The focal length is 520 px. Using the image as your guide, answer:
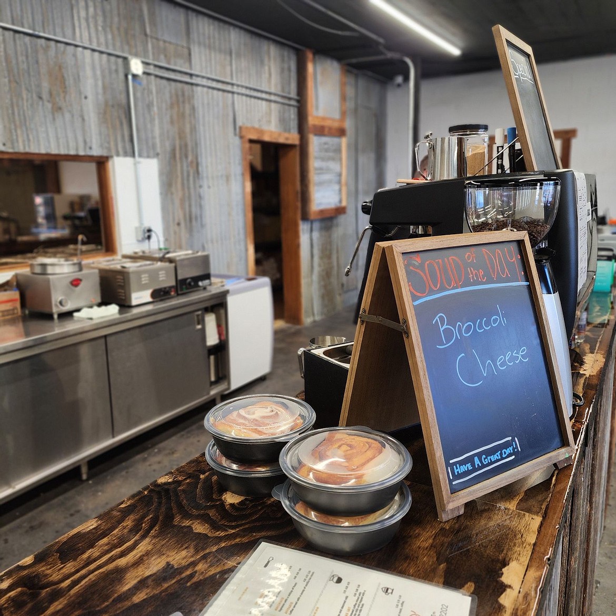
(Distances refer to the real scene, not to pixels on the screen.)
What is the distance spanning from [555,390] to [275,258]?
6.72 m

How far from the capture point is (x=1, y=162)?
7641mm

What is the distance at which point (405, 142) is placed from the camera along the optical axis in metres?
7.88

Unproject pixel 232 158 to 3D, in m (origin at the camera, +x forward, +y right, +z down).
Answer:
(4.93, -0.71, -1.40)

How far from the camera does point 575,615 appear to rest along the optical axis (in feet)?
4.73

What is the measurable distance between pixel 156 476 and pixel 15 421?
82 centimetres

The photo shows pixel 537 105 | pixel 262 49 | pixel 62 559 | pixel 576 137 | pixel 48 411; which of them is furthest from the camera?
pixel 576 137

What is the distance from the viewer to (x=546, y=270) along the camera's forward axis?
118cm

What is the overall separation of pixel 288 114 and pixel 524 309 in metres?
5.12

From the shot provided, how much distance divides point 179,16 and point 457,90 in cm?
467

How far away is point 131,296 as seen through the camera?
3162 mm

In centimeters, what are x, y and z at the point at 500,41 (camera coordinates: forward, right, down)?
(142, 52, -72)

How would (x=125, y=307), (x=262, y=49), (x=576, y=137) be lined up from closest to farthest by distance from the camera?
(x=125, y=307)
(x=262, y=49)
(x=576, y=137)

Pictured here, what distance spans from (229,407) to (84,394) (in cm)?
206

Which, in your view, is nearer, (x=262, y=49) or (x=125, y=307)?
(x=125, y=307)

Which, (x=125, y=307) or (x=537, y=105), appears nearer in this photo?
(x=537, y=105)

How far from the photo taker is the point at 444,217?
131 centimetres

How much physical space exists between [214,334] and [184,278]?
1.60 ft

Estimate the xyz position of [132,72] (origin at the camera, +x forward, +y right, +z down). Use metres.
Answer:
(3.79, -1.27, -1.70)

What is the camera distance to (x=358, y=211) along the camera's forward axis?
748cm

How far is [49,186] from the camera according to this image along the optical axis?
26.7 ft

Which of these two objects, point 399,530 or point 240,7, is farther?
point 240,7

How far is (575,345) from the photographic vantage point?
1.87m
